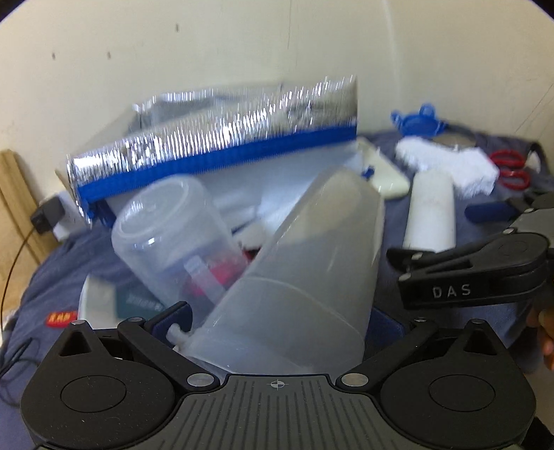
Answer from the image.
For this photo, is pixel (148, 280) or pixel (263, 68) closer to the camera?

pixel (148, 280)

For this photo, is pixel (389, 167) or pixel (468, 136) closer to the camera?

pixel (389, 167)

For this photo, is pixel (84, 123) or pixel (213, 152) closer to the camera?

pixel (213, 152)

